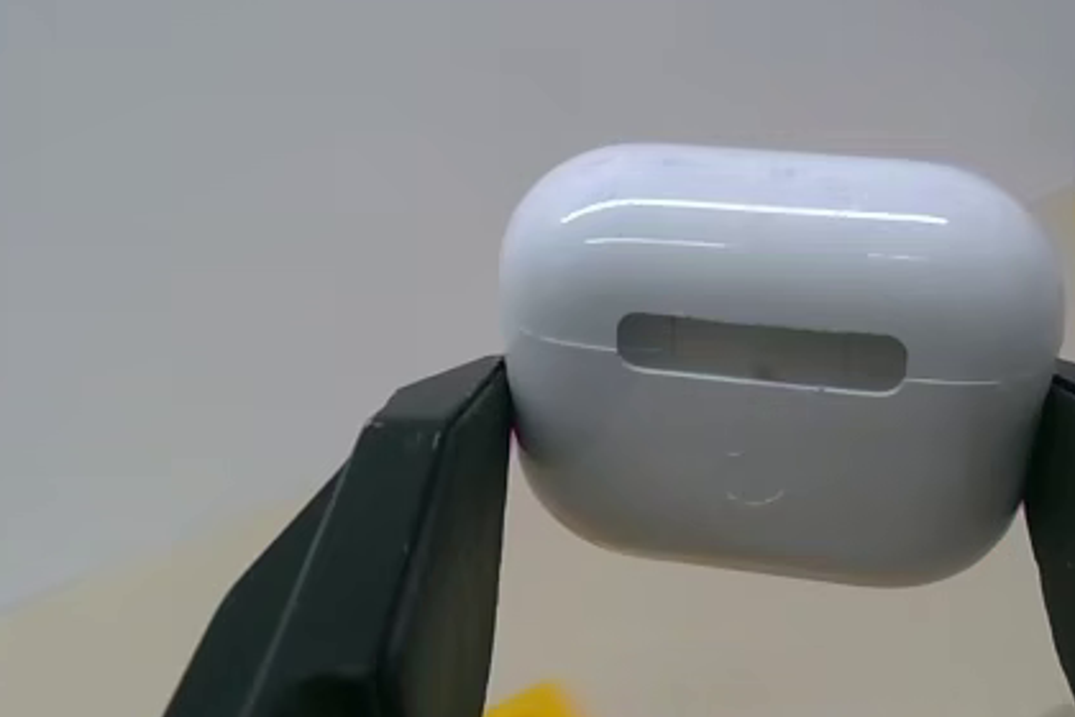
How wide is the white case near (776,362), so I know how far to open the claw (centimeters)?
4.7
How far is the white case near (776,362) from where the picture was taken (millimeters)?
86
